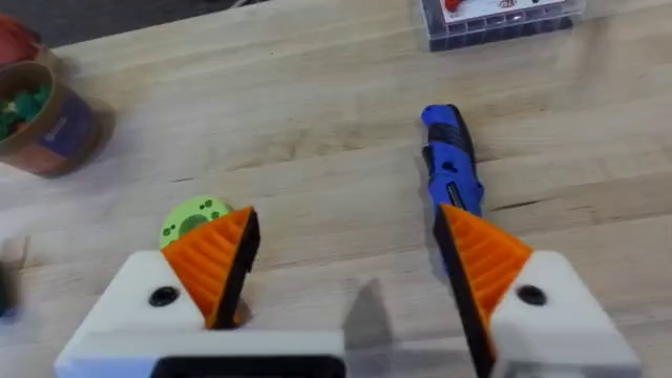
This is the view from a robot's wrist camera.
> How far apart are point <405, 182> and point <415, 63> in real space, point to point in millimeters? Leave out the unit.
179
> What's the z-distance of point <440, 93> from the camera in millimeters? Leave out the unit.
493
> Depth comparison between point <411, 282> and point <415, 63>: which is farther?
point <415, 63>
